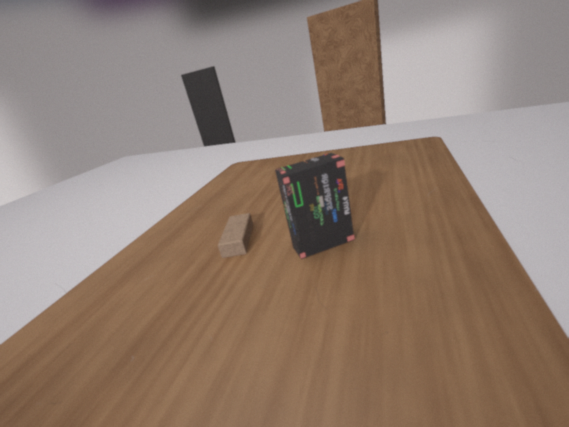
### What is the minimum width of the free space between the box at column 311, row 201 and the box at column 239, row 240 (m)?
0.037

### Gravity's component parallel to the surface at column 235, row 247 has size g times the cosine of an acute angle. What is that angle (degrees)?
0

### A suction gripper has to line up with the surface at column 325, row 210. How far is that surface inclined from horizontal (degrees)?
90

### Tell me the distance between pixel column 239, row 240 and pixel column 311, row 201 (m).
0.068

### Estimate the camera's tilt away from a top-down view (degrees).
65

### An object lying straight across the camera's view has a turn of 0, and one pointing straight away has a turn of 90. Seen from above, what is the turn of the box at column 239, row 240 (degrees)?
89

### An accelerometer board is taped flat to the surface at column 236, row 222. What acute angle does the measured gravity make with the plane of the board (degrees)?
90

